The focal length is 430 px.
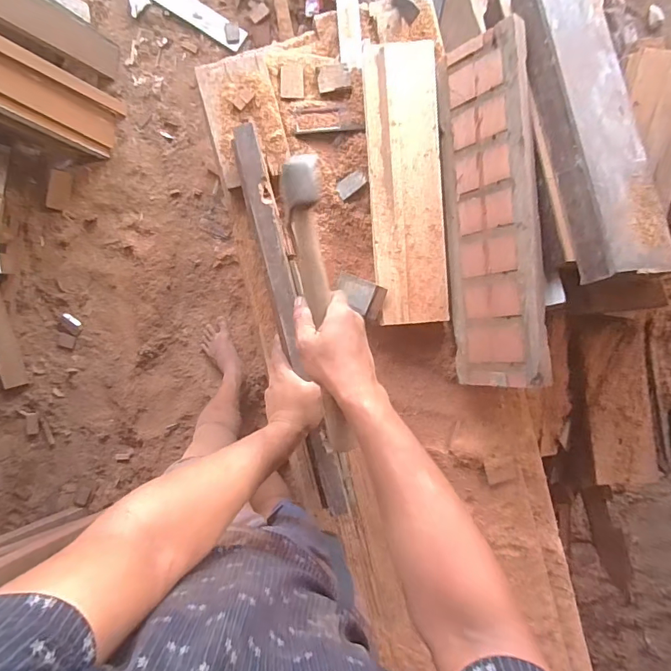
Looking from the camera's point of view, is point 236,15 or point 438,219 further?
point 236,15

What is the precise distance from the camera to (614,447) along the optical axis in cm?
86.5

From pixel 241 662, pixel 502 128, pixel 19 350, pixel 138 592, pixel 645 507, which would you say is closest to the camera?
pixel 241 662

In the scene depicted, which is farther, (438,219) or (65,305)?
(65,305)

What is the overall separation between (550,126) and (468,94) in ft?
0.43

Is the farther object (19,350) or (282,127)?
(19,350)

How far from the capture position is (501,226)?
668 millimetres

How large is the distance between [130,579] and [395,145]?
0.67m

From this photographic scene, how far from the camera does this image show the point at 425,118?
697mm

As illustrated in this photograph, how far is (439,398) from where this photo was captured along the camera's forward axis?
756 mm

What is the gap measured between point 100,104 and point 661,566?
2.38 m

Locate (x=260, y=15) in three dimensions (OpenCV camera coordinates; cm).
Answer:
(-22.3, -94.3, 125.6)

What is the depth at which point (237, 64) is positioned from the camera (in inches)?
27.43

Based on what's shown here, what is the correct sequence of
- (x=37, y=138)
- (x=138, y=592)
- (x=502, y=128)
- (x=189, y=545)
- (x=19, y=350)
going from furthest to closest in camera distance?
1. (x=19, y=350)
2. (x=37, y=138)
3. (x=502, y=128)
4. (x=189, y=545)
5. (x=138, y=592)

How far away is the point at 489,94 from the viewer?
67.2 centimetres

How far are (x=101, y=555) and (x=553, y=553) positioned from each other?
74.9 cm

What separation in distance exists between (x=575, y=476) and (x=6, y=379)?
155.1cm

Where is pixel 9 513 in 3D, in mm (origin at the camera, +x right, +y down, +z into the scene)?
(-1042, 568, 1293)

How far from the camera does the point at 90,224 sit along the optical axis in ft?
4.13

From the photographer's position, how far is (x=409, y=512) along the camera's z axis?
0.40 meters

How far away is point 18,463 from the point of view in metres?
1.27

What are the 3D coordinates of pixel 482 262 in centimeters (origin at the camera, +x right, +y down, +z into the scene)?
(22.2, -11.3, 69.0)

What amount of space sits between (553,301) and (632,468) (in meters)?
0.41
